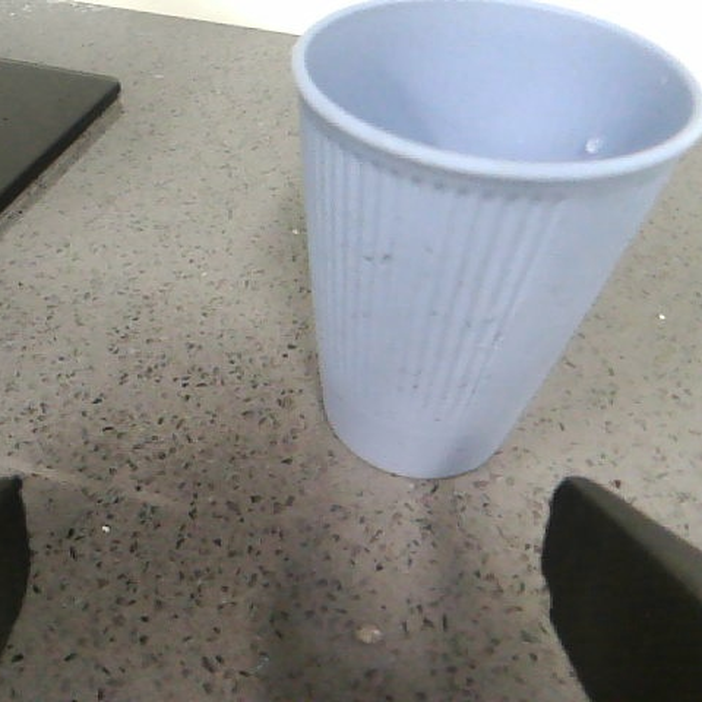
Q: How far ahead of your fingertips is the pale blue ribbed cup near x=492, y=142, counting only the way the gripper faces?
A) 6cm B) 15cm C) 9cm
A: C) 9cm
Q: Relative to the hand, does the pale blue ribbed cup fall on the left or right?
A) left B) right
A: B) right
Q: In the image, to point at the pale blue ribbed cup, up or down for the end effector?
A) up B) down
A: A) up
